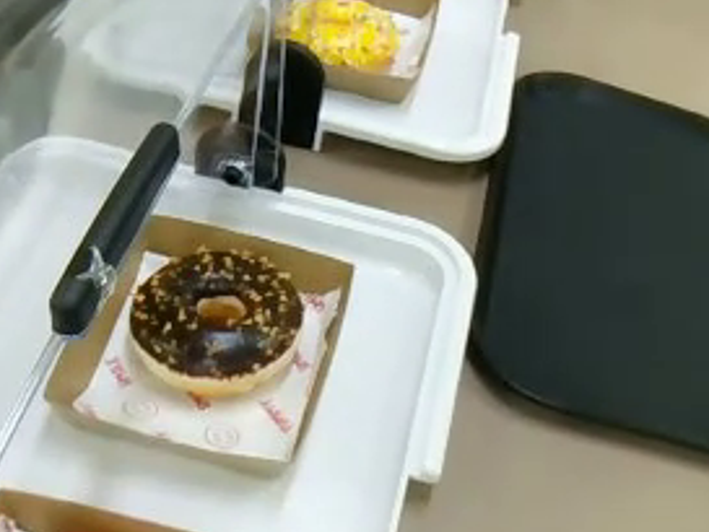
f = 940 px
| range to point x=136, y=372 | 49.2 cm. |
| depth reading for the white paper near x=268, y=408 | 49.2 cm. |
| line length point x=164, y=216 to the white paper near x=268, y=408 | 13.2 cm. |
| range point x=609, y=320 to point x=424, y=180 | 16.1 cm. |
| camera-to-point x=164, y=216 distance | 54.0 cm. |
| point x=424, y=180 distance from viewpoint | 65.2 cm. |
